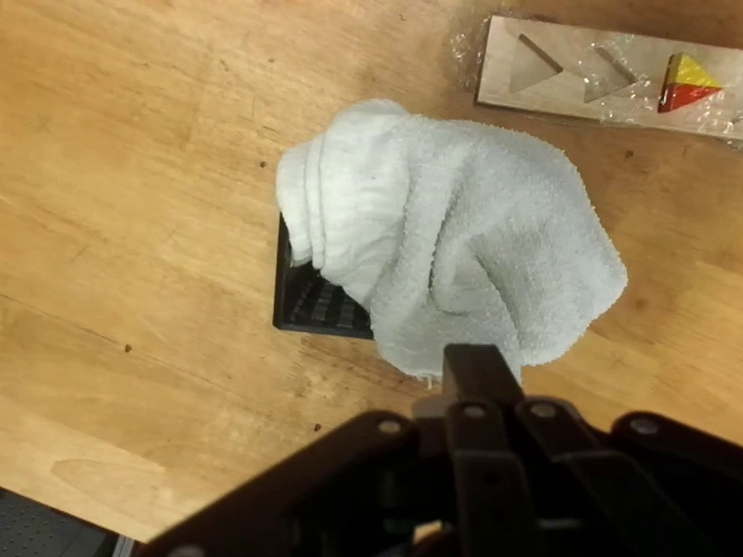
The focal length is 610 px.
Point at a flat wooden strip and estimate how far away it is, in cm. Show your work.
Pixel: (647, 102)
Edges: (644, 126), (656, 38)
Span in pixels = √((656 - 644)² + (126 - 38)²) = 89 px
Physical span ≈ 5.3 cm
Distance = focal length · physical span / span in pixels = 610 · 5.3 / 89 = 36.3 cm
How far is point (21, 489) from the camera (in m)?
0.478
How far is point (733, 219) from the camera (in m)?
0.423
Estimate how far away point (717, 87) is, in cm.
37.7
